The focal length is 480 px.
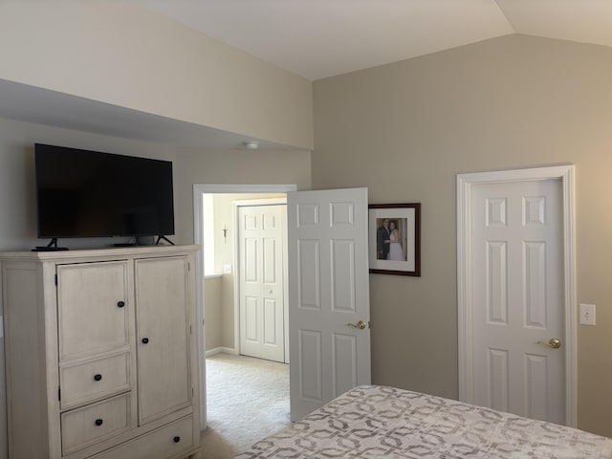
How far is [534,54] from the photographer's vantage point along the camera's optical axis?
10.1ft

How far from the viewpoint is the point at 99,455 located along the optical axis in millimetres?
2768

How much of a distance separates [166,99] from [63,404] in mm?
1793

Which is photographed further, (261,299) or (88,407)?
(261,299)

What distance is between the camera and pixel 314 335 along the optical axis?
399 centimetres

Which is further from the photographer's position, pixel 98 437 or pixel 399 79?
pixel 399 79

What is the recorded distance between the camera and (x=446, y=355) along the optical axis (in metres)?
3.47

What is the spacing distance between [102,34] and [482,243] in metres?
2.69

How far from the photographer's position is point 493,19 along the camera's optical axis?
2.88 m

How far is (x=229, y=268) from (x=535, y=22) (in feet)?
15.2

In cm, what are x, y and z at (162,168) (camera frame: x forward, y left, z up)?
(348, 105, 44)

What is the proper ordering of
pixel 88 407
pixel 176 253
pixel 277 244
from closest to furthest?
pixel 88 407 < pixel 176 253 < pixel 277 244

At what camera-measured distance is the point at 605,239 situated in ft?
9.33

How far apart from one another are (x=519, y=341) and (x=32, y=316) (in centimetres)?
302

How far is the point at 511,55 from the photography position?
3.15 m

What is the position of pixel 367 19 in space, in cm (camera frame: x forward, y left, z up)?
(283, -37, 125)

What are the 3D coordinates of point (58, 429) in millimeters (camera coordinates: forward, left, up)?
(2561, 1331, -1079)

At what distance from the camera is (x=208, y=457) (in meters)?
3.50

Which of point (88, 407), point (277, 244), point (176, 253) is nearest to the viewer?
point (88, 407)

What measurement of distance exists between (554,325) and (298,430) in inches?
76.0

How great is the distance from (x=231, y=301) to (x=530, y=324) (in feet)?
13.2

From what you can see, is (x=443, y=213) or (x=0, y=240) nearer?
(x=0, y=240)

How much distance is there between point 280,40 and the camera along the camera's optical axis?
315 centimetres
